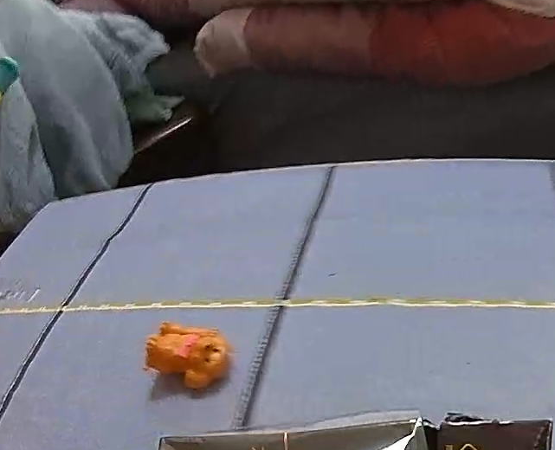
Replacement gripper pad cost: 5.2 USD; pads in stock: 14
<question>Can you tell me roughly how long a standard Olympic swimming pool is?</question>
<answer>An Olympic swimming pool is 50 metres long.</answer>
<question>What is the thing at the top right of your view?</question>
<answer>It looks like a rolled or folded piece of reddish and pinkish fabric, perhaps a blanket or cushion.</answer>
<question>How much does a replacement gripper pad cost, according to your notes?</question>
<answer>5.2 USD</answer>
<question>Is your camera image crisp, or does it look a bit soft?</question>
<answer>The image looks a bit soft, with little fine detail.</answer>
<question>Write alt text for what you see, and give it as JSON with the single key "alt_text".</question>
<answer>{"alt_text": "A small orange toy figure lying on a pale blue-grey surface with dark lines and a yellow line, with folded fabric behind it"}</answer>
<question>closer to camera: the small orange toy at <189, 355> or the spot at pixel <51, 268>? Use a full sentence.</question>
<answer>When the small orange toy at <189, 355> and the spot at pixel <51, 268> are compared by distance to the camera, the closer is the small orange toy at <189, 355>.</answer>
